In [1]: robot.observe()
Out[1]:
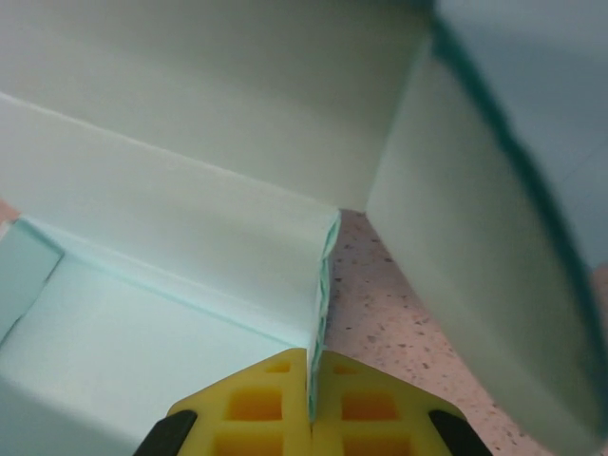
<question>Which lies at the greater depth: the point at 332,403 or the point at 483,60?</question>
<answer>The point at 483,60 is further away.</answer>
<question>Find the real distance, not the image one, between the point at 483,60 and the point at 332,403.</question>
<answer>About 7.9 inches apart.</answer>
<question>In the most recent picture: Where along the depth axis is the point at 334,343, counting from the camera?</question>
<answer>The camera is 7.1 inches from the point at 334,343.</answer>
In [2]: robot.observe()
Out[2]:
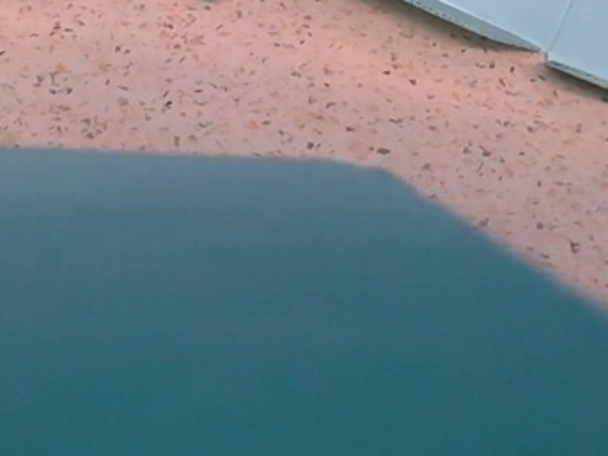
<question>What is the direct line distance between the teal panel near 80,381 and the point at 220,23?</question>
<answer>Roughly 4.9 inches in a straight line.</answer>
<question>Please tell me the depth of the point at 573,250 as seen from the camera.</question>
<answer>It's roughly 7.8 inches from the lens.</answer>
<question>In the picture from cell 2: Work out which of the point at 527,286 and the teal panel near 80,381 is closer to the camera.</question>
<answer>The closer one is the teal panel near 80,381.</answer>
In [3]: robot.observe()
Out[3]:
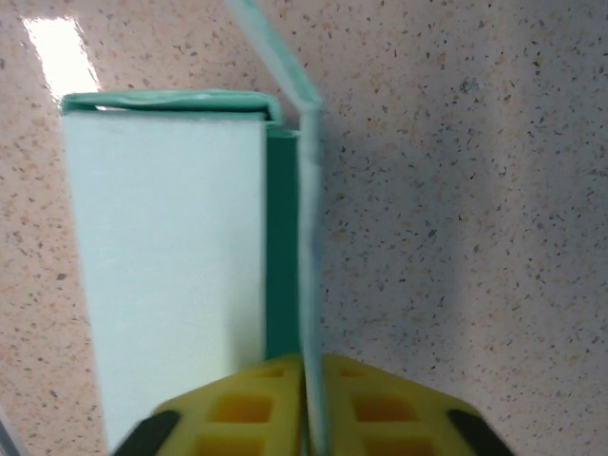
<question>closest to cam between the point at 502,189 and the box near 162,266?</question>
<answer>The box near 162,266.</answer>
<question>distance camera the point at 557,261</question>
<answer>That's 7.9 inches.</answer>
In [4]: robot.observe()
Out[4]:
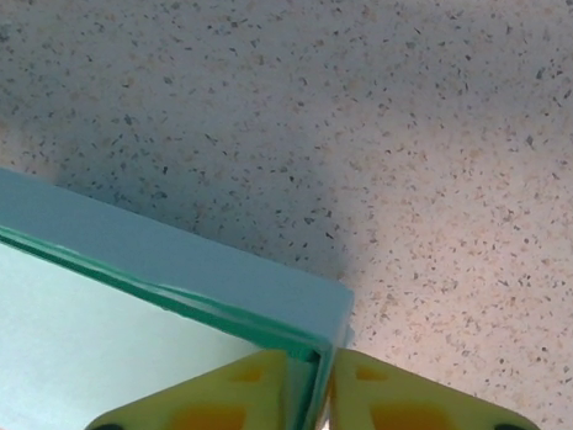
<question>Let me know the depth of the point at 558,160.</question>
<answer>I'd estimate 8.8 inches.</answer>
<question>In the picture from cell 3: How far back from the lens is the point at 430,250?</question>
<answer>7.7 inches from the camera.</answer>
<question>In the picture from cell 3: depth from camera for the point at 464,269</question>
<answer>Looks like 7.8 inches.</answer>
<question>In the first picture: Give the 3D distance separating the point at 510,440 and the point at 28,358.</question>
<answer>The distance is about 9.6 inches.</answer>
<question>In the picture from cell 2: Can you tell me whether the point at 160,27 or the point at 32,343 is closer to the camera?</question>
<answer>It's the point at 32,343.</answer>
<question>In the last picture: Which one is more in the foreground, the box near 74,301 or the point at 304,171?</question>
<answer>Looks like the box near 74,301.</answer>
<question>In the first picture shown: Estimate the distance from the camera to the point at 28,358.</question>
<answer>The point at 28,358 sits about 7.7 inches away.</answer>
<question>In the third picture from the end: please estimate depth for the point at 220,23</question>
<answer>Roughly 8.9 inches from the viewpoint.</answer>
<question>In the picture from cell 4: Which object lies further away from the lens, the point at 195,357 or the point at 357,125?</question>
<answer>The point at 357,125 lies farther out.</answer>
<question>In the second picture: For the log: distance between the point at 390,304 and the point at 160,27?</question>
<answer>The distance is about 4.5 inches.</answer>
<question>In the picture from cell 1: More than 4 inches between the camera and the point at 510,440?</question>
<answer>yes</answer>
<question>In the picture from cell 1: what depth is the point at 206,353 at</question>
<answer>It's about 7.5 inches away.</answer>
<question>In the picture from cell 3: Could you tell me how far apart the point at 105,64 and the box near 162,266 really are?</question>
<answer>It's about 5.0 inches.</answer>
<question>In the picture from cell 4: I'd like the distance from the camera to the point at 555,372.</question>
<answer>The depth is 9.0 inches.</answer>
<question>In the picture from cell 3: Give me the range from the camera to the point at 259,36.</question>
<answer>6.3 inches or so.</answer>
